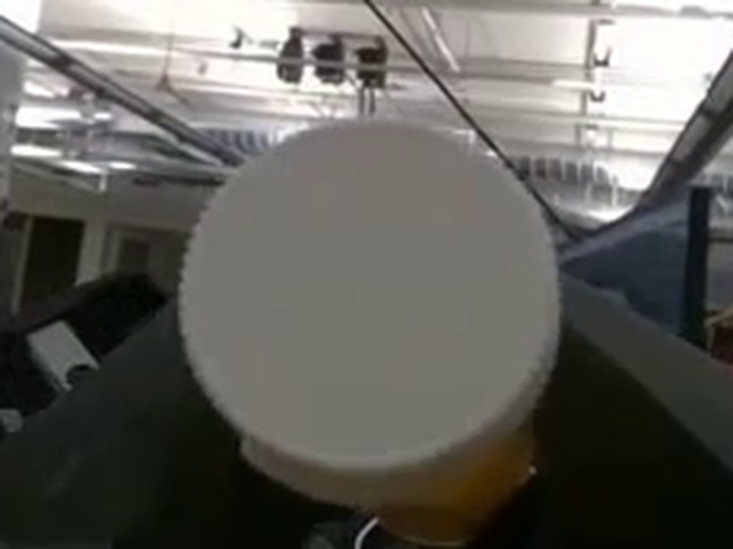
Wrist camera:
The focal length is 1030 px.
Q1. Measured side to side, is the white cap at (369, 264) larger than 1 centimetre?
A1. Yep

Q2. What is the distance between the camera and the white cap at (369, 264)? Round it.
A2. Somewhere near 7 centimetres.

